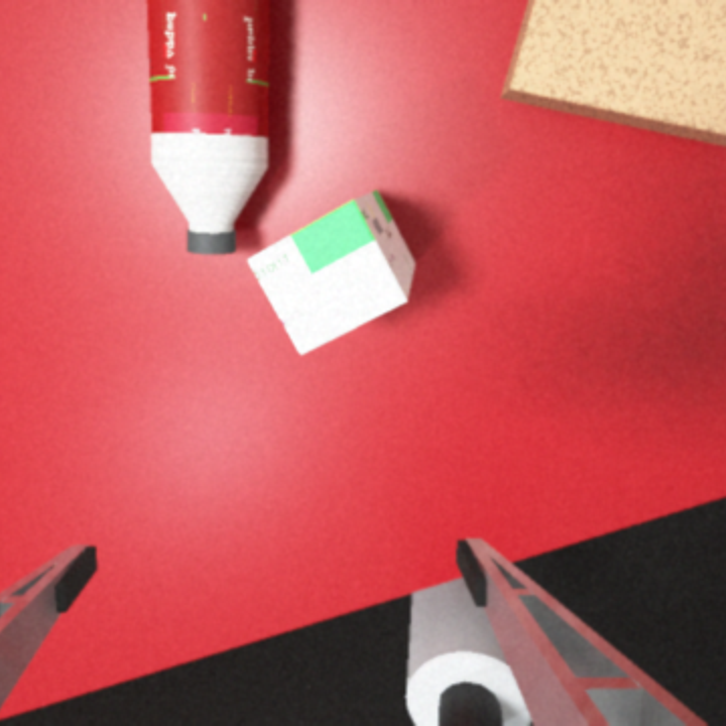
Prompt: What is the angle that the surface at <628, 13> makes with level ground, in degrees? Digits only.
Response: 0

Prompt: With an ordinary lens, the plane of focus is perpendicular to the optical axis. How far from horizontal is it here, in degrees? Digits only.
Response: 18

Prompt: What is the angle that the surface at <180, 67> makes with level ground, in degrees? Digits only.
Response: 9

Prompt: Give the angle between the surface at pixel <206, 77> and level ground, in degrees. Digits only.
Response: 16

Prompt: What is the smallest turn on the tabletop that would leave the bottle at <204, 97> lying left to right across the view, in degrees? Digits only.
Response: 87

